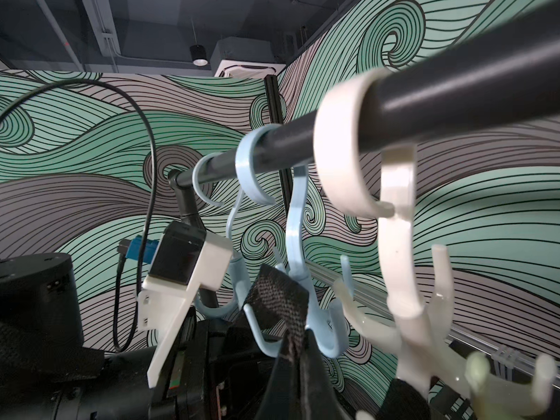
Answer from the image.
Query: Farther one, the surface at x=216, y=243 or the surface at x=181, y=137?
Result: the surface at x=181, y=137
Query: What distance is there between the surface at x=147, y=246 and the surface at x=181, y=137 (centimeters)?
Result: 51.4 centimeters
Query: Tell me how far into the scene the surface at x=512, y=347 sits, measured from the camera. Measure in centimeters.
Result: 31.7 centimeters
